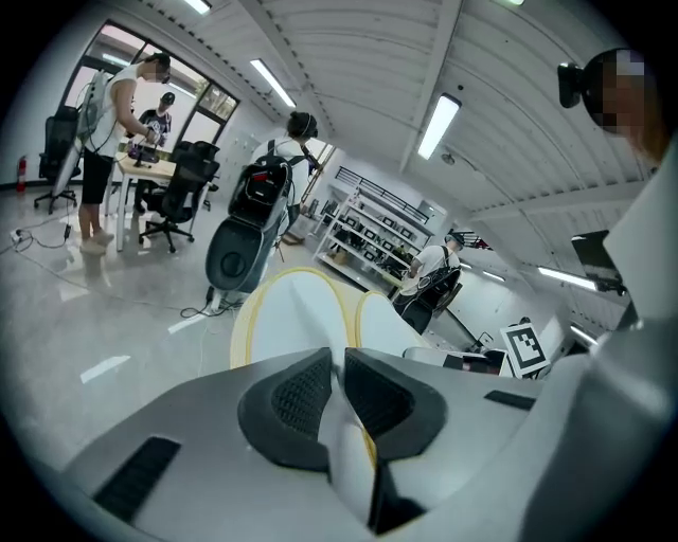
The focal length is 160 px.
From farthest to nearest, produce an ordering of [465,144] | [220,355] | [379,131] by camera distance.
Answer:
[379,131]
[465,144]
[220,355]

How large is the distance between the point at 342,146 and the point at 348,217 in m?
2.021

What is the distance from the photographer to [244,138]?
2.903 m

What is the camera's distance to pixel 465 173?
7.054 ft

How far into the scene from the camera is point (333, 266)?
356.9 cm

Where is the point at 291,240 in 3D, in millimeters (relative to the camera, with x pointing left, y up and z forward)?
(1242, 689, 3719)

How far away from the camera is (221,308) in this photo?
1218 millimetres

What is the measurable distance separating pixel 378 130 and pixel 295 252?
3.065 m

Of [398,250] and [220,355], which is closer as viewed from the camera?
[220,355]

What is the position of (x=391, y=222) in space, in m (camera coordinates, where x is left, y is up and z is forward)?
(-1.023, 1.003, 3.295)

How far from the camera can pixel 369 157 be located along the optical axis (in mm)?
3497

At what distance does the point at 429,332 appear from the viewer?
3.487 m

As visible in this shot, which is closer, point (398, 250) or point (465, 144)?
point (465, 144)

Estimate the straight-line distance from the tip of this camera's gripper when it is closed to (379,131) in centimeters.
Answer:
373.5

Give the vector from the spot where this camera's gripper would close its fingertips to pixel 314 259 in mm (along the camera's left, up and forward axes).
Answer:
(696, 277, 3586)

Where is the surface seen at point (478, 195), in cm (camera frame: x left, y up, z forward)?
(-264.6, 146.3, 244.2)

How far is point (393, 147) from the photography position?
2.843 m

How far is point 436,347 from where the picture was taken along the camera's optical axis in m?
2.989

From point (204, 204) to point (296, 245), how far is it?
2.341 metres

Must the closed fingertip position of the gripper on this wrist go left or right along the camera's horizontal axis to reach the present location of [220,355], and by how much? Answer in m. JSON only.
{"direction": "left", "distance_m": 0.879}

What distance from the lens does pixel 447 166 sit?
2.344m

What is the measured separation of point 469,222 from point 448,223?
22.57 inches

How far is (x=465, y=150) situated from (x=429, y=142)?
683 mm

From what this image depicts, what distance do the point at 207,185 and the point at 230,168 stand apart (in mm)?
2630

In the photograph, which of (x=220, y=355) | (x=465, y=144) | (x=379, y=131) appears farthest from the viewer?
(x=379, y=131)

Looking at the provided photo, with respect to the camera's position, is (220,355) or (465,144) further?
(465,144)
